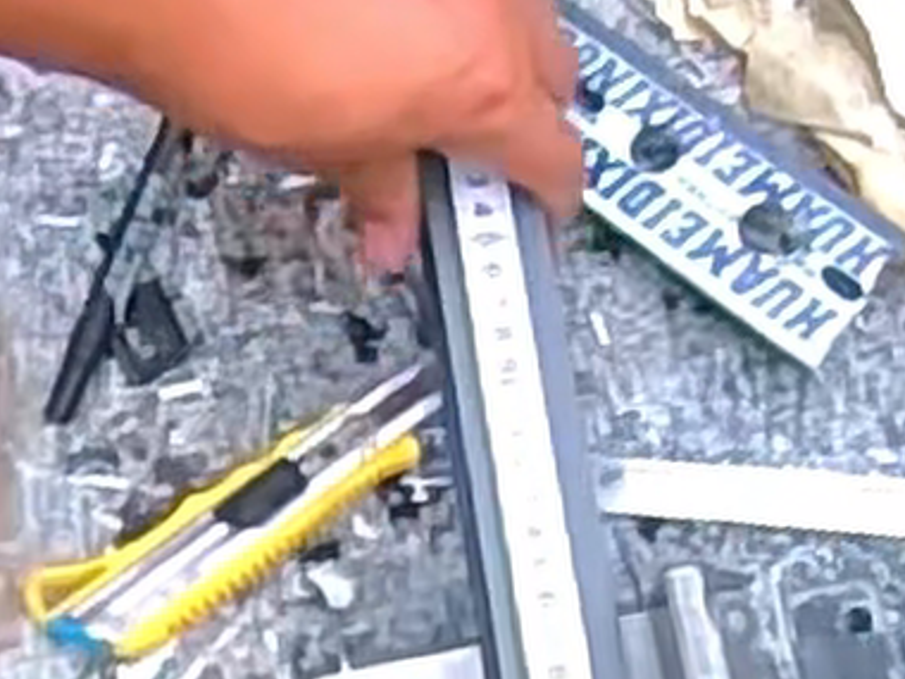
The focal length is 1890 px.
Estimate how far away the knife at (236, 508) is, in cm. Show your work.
Edge pixels: (30, 620), (440, 392)
Physical span across the line of sight ≈ 15.8 cm
Apparent span = sqrt((440 - 30)^2 + (620 - 392)^2) = 469 px
Depth = focal length * physical span / apparent span = 1890 * 15.8 / 469 = 63.7 cm
